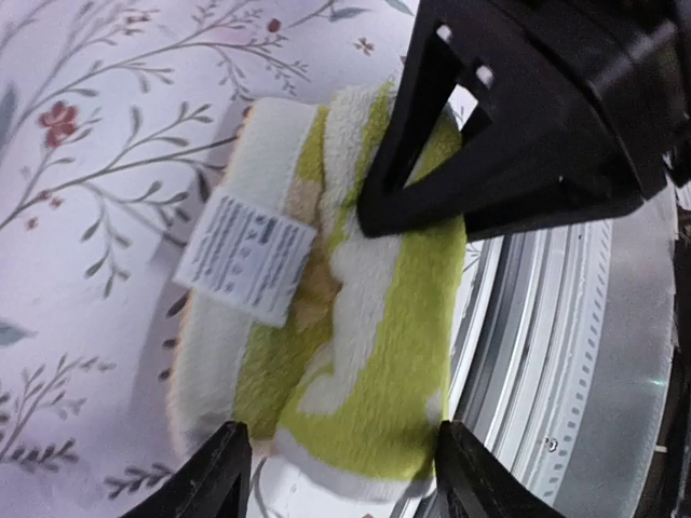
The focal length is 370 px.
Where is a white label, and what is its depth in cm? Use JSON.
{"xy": [245, 256], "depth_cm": 10.9}
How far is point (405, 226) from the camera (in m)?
0.098
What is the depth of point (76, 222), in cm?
9.3
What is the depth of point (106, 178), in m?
0.099
